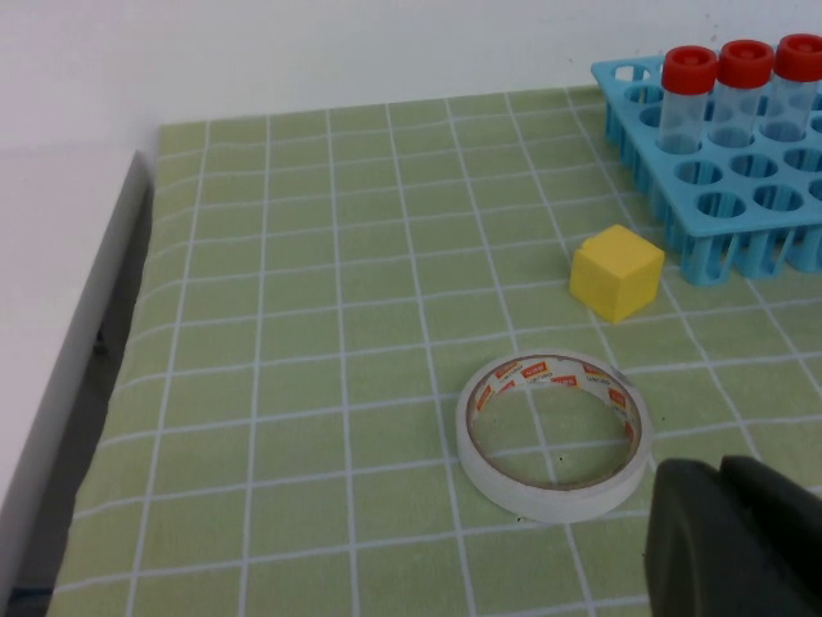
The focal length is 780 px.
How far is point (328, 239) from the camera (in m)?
0.55
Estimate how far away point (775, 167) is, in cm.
48.6
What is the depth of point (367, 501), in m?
0.38
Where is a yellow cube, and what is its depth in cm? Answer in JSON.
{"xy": [618, 270], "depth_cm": 44.6}
